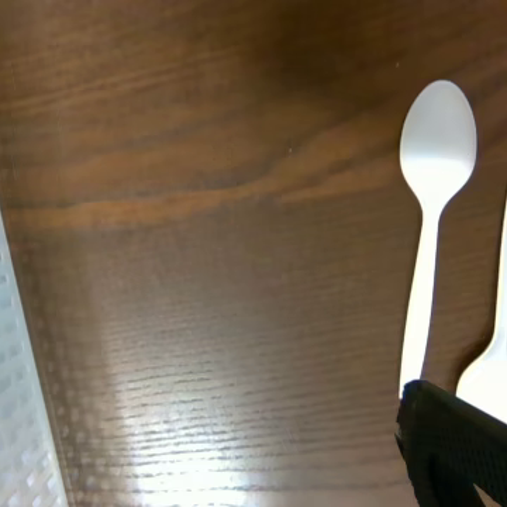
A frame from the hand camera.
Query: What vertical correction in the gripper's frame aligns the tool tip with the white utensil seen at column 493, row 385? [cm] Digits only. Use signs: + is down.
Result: 8.8
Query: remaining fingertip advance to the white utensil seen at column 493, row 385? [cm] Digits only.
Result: 11.2
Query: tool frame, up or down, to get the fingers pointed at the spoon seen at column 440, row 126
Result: up
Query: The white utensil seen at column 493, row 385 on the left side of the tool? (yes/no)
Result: No.
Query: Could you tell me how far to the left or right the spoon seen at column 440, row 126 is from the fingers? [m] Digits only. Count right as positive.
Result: 0.129
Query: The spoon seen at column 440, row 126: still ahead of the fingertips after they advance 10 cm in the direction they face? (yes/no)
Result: Yes.
